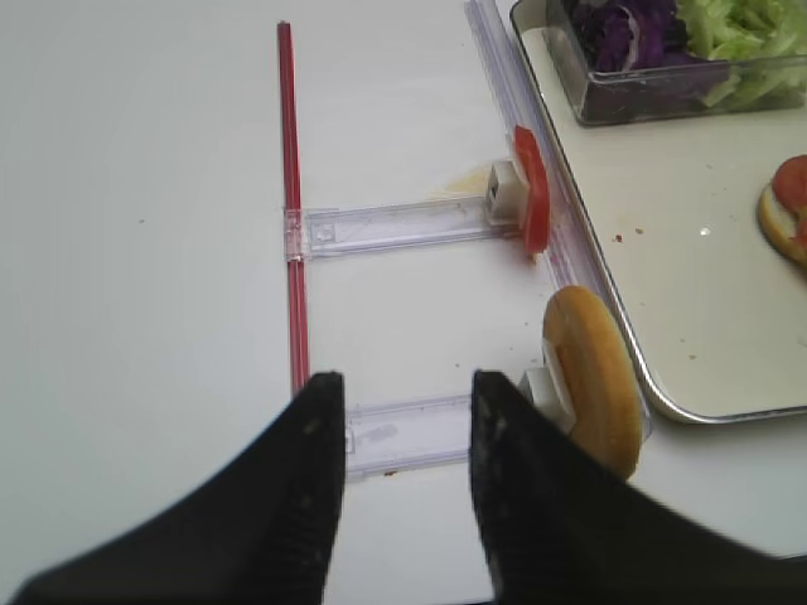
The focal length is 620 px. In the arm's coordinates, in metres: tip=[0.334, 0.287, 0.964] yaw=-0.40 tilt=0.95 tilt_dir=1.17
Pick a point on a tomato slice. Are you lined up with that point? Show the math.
Tomato slice: pixel (536, 221)
Where the gripper would land, going straight down: (404, 568)
Offset right in the image ≈ 0.078 m
Offset up in the image ≈ 0.173 m
Image right, in the arm's axes = (cos(yaw), sin(yaw)) = (cos(-0.40), sin(-0.40)) = (0.921, -0.389)
Image up, in the arm's axes = (-sin(yaw), cos(yaw)) = (0.389, 0.921)
Move = offset right × image right + offset up × image up = 0.078 × (0.921, -0.389) + 0.173 × (0.389, 0.921) = (0.139, 0.129) m
Goal = tip + move = (0.334, 0.287) + (0.139, 0.129) = (0.473, 0.416) m
Length of the move = √(0.139² + 0.129²) = 0.190 m
Lined up (within 0.02 m)? 0.190 ≥ 0.02, so no
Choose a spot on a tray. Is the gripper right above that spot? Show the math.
Tray: pixel (710, 303)
Where the gripper would land, going straight down: (404, 568)
Offset right in the image ≈ 0.178 m
Offset up in the image ≈ 0.136 m
Image right, in the arm's axes = (cos(yaw), sin(yaw)) = (cos(-0.40), sin(-0.40)) = (0.921, -0.389)
Image up, in the arm's axes = (-sin(yaw), cos(yaw)) = (0.389, 0.921)
Move = offset right × image right + offset up × image up = 0.178 × (0.921, -0.389) + 0.136 × (0.389, 0.921) = (0.217, 0.056) m
Goal = tip + move = (0.334, 0.287) + (0.217, 0.056) = (0.551, 0.343) m
Length of the move = √(0.217² + 0.056²) = 0.224 m
Lined up (within 0.02 m)? 0.224 ≥ 0.02, so no
